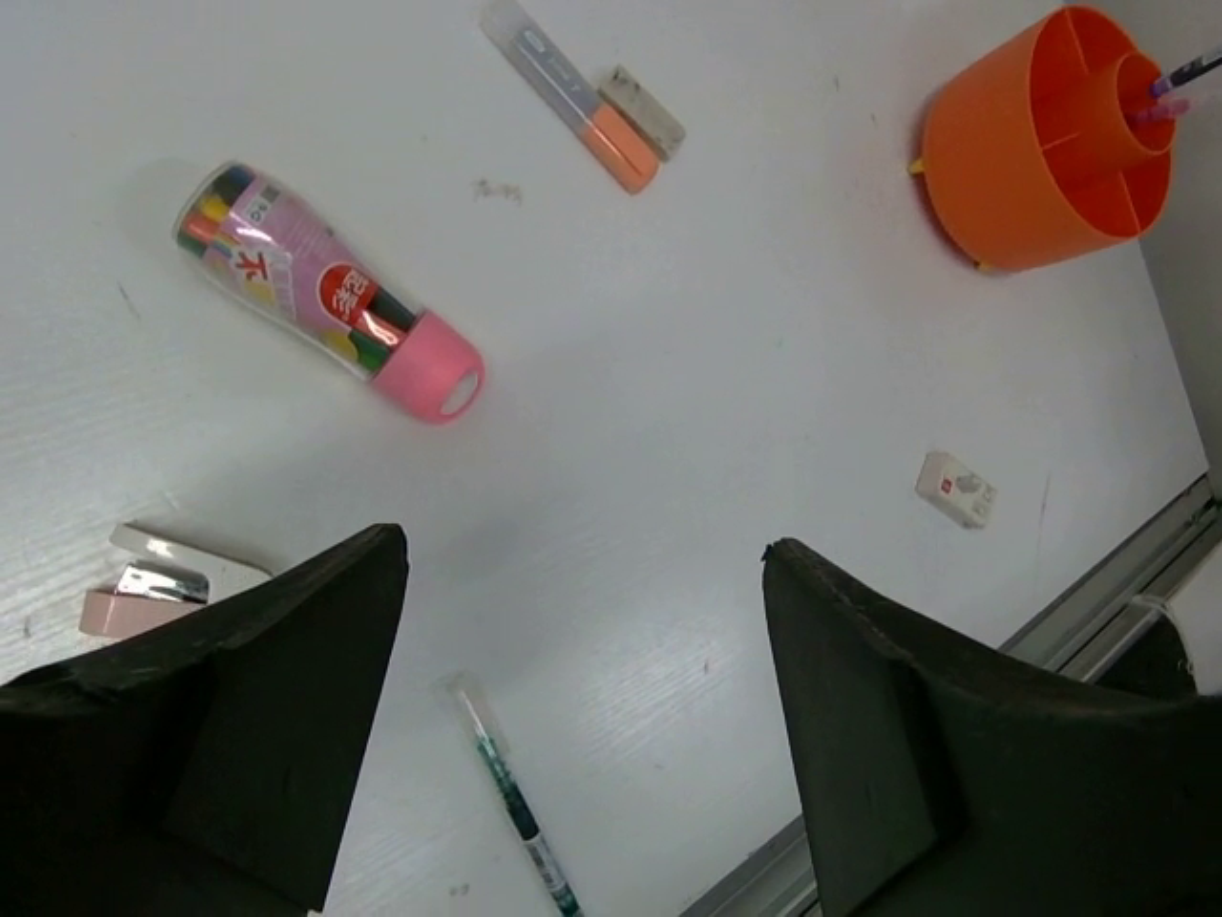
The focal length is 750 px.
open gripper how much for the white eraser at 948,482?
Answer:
3.4 centimeters
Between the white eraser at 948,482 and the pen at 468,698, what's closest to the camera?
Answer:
the pen
